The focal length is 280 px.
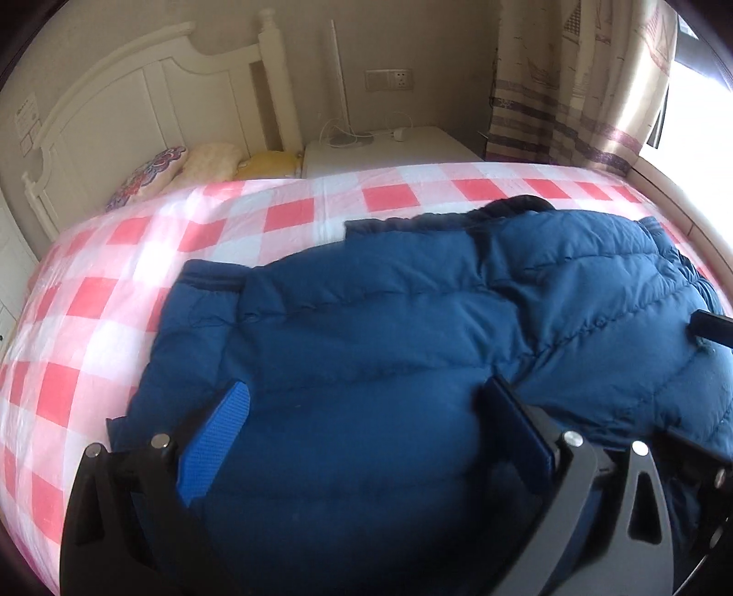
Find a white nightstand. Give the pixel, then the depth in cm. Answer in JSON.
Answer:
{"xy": [390, 147], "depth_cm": 78.0}

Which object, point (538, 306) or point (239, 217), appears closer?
point (538, 306)

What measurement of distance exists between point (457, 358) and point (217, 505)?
11.8 cm

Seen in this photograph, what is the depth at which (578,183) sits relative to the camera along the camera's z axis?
0.325 m

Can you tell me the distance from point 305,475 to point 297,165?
0.874 metres

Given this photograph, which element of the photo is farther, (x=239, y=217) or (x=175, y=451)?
(x=239, y=217)

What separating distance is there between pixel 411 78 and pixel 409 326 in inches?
42.17

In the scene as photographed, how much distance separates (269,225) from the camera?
0.290 metres

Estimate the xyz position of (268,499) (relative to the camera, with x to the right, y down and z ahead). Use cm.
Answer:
(-3.6, 7.3, 8.2)

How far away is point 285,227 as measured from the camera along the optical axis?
0.929ft

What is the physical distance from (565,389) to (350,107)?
1.067 meters

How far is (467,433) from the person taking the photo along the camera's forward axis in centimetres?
9.3

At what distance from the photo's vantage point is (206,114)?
28.55 inches

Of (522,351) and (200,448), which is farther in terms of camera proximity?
(522,351)

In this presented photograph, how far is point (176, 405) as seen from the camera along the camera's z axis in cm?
11.1

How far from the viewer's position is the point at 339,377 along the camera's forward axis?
0.115 meters

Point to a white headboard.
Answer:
(138, 106)

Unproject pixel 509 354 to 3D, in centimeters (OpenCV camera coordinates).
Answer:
(6.4, 2.3, 11.3)

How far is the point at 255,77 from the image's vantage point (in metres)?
0.674
